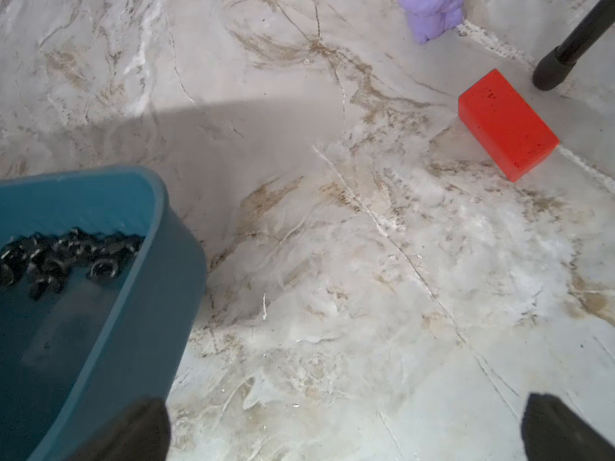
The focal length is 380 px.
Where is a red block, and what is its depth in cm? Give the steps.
Pixel: (507, 127)
Opposite edges: (474, 85), (537, 163)
Size in pixels = sqrt((537 - 474)^2 + (163 - 85)^2) = 100 px
Real size: about 5.7 cm
Distance from the camera = focal length * real size / size in pixels = 380 * 5.7 / 100 = 21.7 cm
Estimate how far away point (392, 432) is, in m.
0.239
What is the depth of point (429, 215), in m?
0.254
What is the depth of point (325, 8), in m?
0.304
